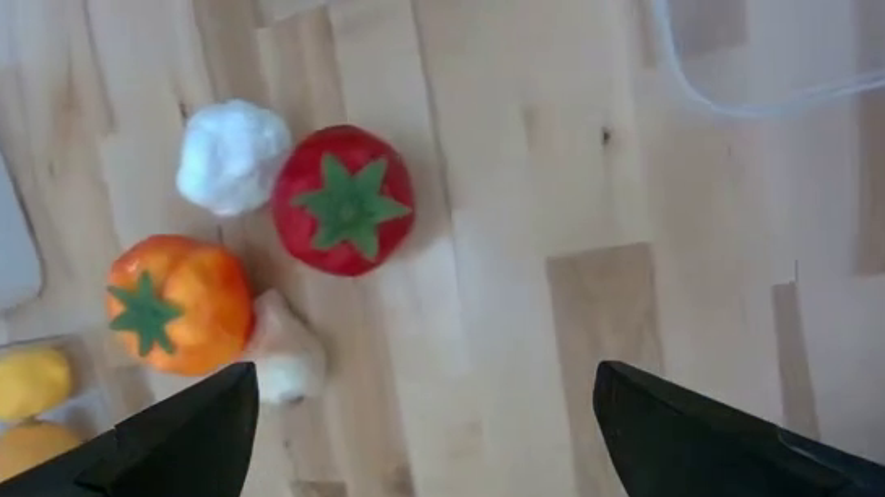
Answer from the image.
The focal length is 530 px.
**Would the orange tomato seen at 181,311 mostly fit inside a crop of the image's right half?
A. yes
B. no**
B. no

**Which way would a fan aimed from the orange tomato seen at 181,311 at the red toy tomato seen at 343,192 push the air, right or left as seen by the camera?
A. left
B. right**
B. right

